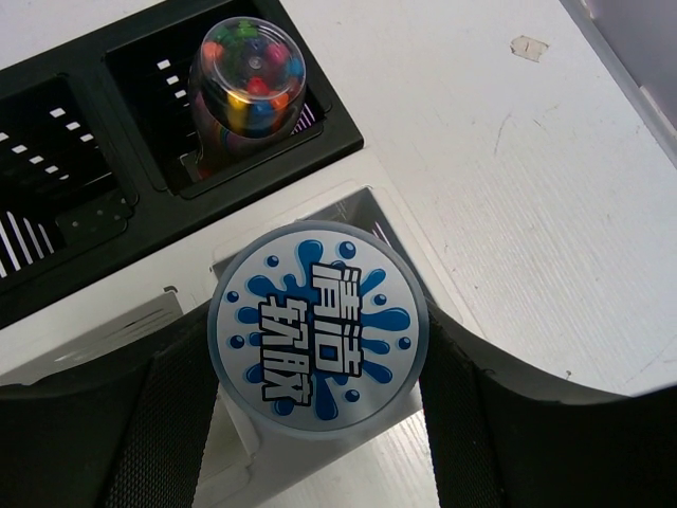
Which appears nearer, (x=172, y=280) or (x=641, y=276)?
(x=172, y=280)

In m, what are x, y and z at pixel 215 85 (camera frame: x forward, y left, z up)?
(0.159, 0.048, 0.068)

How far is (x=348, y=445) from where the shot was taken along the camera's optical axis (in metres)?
0.156

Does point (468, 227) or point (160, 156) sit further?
point (468, 227)

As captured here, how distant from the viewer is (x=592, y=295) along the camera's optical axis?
306 millimetres

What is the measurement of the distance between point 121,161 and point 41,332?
76 millimetres

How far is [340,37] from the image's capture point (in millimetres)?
341

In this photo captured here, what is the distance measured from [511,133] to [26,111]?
317mm

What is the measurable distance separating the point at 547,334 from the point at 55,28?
453 mm

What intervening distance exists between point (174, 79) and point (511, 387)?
224 mm

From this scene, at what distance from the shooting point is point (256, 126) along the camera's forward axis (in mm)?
169

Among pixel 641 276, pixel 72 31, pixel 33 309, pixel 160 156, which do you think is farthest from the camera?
pixel 72 31

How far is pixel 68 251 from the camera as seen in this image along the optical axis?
0.168 meters

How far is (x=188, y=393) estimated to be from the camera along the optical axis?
10.6 cm

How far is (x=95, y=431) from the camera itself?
6.6 centimetres

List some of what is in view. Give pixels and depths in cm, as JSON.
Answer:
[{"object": "blue-white roll", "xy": [317, 328], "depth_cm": 11.1}]

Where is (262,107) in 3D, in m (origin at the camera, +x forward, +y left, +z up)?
(0.162, 0.030, 0.060)

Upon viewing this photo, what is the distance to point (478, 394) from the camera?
79 mm
